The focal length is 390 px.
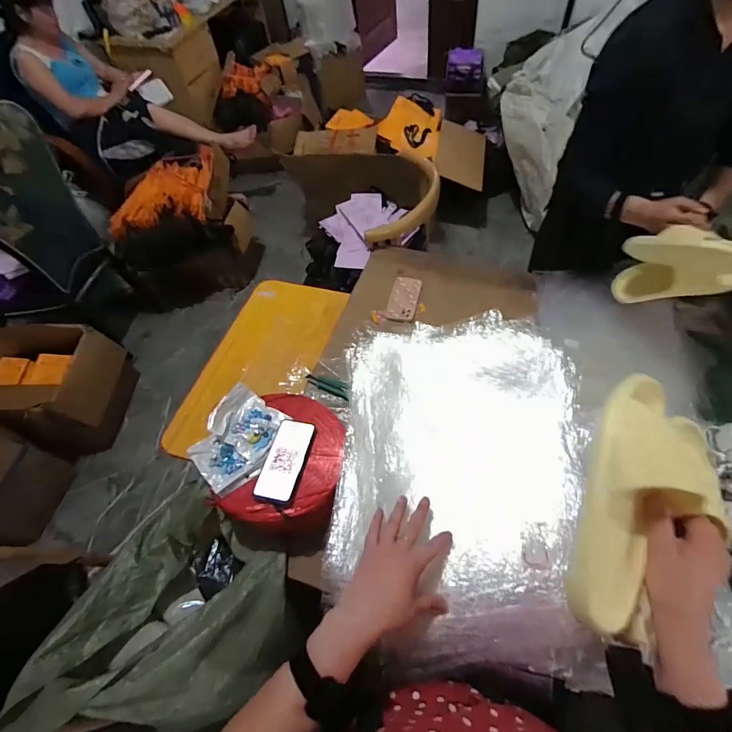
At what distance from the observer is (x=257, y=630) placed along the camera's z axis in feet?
2.454

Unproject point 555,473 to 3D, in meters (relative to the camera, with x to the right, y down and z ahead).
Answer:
(0.266, 0.150, 0.521)

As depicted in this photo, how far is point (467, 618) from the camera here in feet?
1.492

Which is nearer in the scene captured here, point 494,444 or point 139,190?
point 494,444

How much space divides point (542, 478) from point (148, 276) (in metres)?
2.175

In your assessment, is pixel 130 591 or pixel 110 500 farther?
pixel 110 500

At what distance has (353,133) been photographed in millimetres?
2252

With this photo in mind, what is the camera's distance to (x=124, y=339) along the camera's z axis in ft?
7.068

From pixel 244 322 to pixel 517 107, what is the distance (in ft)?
5.928

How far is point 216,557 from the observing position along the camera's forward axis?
2.857ft

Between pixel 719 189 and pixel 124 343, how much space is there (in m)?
2.526

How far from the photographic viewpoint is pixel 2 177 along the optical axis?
1.423 metres

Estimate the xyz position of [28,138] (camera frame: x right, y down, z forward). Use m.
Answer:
(-1.177, -0.799, 1.490)

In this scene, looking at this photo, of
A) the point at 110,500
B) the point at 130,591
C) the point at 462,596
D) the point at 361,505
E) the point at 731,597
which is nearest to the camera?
the point at 462,596

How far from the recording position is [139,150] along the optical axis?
2.287 m

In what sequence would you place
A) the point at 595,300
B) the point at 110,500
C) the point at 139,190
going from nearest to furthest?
the point at 595,300 → the point at 110,500 → the point at 139,190

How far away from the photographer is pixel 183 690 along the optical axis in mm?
691

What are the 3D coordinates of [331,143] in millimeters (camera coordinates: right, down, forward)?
(-185, -1260, 2281)

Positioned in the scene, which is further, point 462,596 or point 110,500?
point 110,500

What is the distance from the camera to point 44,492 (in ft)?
5.535

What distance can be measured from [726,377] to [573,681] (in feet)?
3.030

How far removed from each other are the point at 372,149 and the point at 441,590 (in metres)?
2.272

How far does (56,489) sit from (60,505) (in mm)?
71
